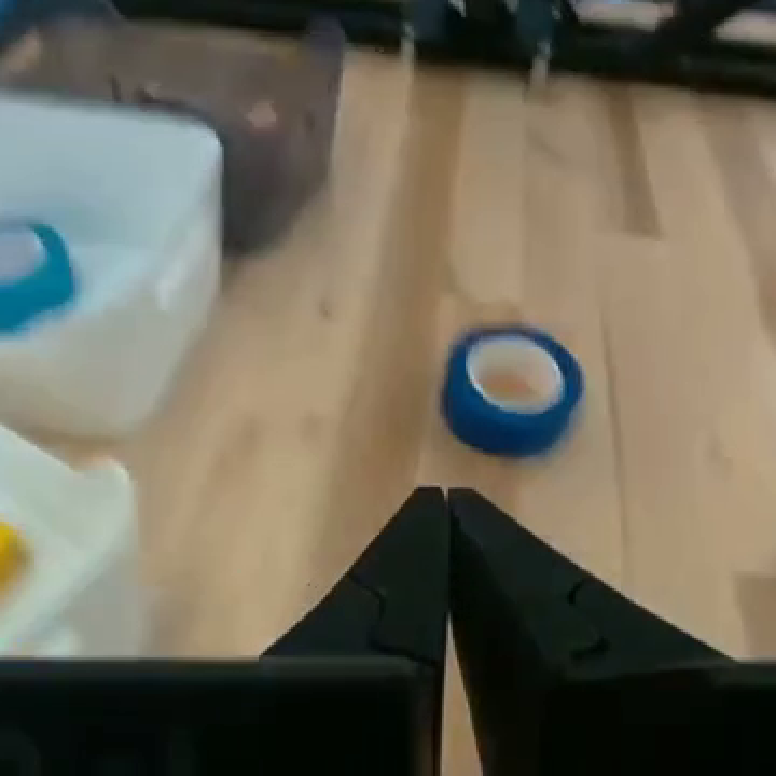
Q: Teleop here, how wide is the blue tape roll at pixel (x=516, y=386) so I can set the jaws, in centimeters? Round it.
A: around 6 centimeters
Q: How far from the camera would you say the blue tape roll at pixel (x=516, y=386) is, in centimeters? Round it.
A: around 31 centimeters
